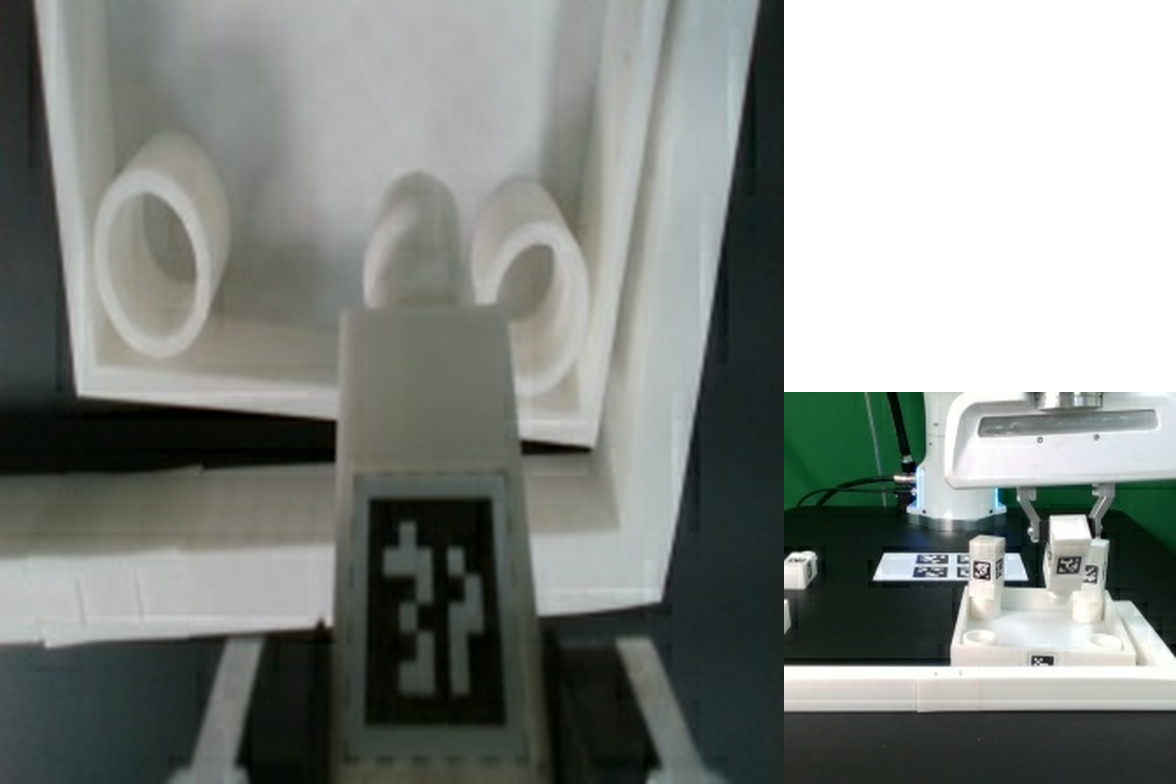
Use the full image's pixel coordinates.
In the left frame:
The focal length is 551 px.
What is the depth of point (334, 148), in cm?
18.1
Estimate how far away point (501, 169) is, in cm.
18.5
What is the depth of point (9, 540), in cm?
19.2
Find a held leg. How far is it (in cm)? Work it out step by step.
Location: (429, 492)
Opposite edges: (337, 544), (527, 544)
Apparent span = 527 - 337 = 190 px
Real span ≈ 2.9 cm
Depth = focal length · real span / apparent span = 551 · 2.9 / 190 = 8.4 cm
